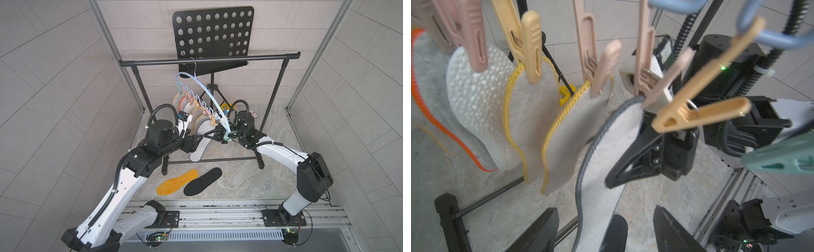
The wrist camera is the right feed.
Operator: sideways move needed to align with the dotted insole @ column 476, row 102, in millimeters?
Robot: 122 mm left.
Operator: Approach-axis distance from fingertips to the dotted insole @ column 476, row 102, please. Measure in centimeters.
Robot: 6.7 cm or so.
